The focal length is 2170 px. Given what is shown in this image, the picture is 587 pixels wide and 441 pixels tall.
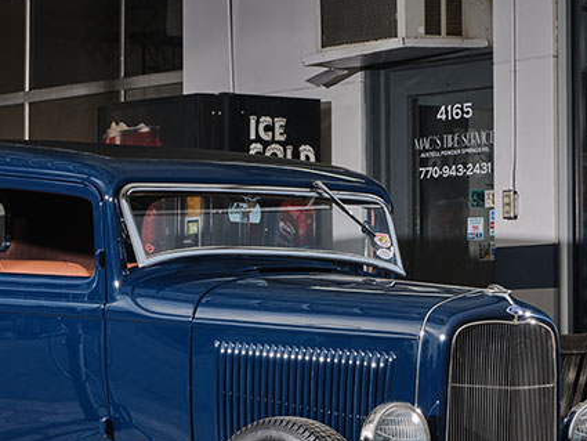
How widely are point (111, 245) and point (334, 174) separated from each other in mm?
1352

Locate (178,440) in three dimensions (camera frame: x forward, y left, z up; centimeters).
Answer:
(862, 46, -88)

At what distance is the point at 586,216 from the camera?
43.8 feet

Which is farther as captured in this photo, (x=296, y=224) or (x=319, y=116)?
(x=319, y=116)

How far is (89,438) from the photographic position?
887 cm

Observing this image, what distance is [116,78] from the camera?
53.2 ft

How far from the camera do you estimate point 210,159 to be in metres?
9.59

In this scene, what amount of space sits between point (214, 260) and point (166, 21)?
692cm

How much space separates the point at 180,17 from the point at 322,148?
67.6 inches

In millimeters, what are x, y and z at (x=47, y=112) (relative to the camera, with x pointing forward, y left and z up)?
(16718, 1892, 828)

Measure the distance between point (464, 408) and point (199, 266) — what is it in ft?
4.97

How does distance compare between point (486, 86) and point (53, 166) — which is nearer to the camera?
point (53, 166)

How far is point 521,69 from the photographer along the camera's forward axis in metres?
13.6

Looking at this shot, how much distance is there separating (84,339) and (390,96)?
606cm

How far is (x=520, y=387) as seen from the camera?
27.2ft

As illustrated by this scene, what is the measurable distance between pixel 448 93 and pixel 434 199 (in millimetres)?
706

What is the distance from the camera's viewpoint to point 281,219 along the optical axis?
952cm

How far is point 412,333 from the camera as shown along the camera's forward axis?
317 inches

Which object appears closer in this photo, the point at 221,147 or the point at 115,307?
the point at 115,307

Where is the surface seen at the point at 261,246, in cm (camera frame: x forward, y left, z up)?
(937, 14, -11)

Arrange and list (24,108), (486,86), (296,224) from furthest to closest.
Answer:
(24,108), (486,86), (296,224)

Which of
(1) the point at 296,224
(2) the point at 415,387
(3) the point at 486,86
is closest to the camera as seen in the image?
(2) the point at 415,387

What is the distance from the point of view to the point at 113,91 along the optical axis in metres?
16.2
